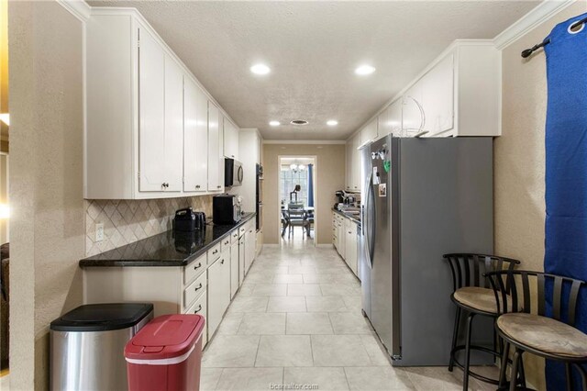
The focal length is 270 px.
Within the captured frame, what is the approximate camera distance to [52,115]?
1.52 m

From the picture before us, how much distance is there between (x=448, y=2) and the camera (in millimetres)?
1708

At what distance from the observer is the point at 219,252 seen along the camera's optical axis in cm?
264

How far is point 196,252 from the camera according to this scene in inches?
77.4

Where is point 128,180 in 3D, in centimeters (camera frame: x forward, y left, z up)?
(178, 110, 10)

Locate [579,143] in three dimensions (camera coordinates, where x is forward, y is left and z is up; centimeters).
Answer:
(153, -165, 30)

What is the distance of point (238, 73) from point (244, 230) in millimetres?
2196

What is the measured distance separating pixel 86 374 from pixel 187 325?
0.55 m

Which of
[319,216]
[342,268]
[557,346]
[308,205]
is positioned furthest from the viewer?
[308,205]

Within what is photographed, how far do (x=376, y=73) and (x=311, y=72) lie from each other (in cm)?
67

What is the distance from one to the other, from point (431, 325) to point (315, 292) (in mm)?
1718

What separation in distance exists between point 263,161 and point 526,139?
203 inches

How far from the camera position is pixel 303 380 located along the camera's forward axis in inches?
75.9

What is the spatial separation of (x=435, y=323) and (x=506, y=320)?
0.69m

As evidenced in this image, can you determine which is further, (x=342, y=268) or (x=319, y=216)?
(x=319, y=216)

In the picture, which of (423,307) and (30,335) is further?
(423,307)

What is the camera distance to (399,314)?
6.87ft

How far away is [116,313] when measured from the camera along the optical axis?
5.04 ft

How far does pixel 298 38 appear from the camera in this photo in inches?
81.7

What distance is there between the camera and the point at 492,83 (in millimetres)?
2184

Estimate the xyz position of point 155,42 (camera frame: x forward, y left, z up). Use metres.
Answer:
(2.02, 1.05, 1.16)

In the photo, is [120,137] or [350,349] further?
[350,349]

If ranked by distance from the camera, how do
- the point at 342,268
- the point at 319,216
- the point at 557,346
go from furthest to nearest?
the point at 319,216, the point at 342,268, the point at 557,346
